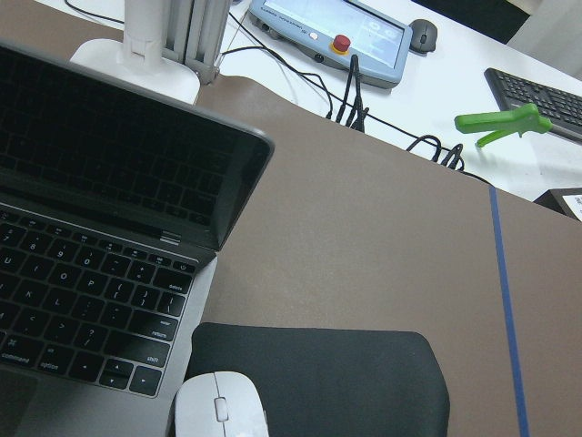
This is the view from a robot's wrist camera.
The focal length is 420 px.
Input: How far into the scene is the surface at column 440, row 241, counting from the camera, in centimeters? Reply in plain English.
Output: The surface at column 440, row 241 is at a depth of 45.3 cm.
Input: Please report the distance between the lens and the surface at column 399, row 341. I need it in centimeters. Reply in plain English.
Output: Looking through the camera, the surface at column 399, row 341 is about 36.6 cm away.
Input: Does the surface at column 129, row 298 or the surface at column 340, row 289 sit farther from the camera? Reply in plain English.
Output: Comparing the surface at column 129, row 298 with the surface at column 340, row 289, the object at greater depth is the surface at column 340, row 289.
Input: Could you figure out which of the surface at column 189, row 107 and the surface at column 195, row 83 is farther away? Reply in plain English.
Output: Checking the surface at column 189, row 107 against the surface at column 195, row 83, the farther from the camera turns out to be the surface at column 195, row 83.
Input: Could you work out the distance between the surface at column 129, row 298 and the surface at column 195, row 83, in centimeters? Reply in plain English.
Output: The segment joining the surface at column 129, row 298 and the surface at column 195, row 83 has a length of 23.3 cm.
